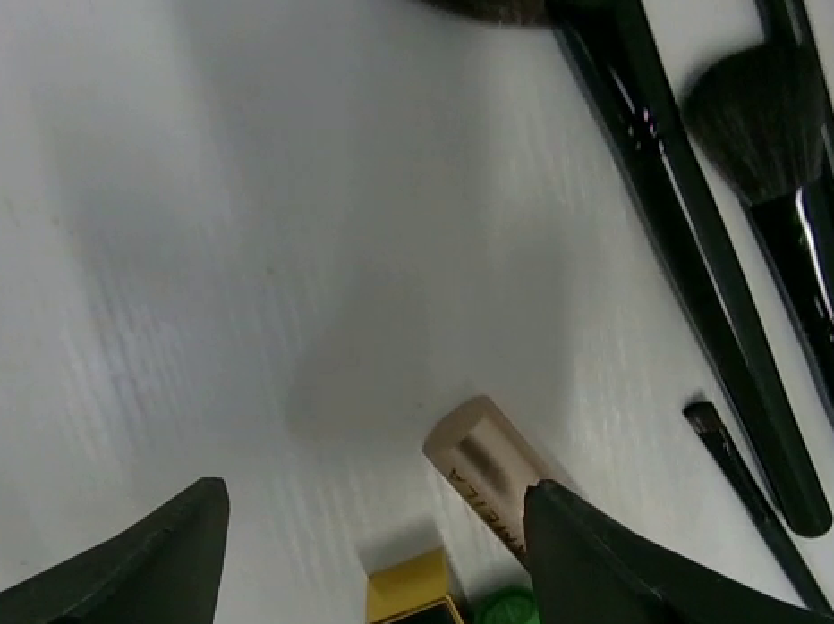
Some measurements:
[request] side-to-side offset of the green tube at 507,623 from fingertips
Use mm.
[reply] Right by 34 millimetres
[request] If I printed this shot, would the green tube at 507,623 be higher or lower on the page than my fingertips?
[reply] Lower
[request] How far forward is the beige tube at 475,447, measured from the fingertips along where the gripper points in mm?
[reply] 14 millimetres
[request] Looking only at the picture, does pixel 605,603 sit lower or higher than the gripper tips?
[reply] Lower
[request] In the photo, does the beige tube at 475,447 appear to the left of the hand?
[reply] No
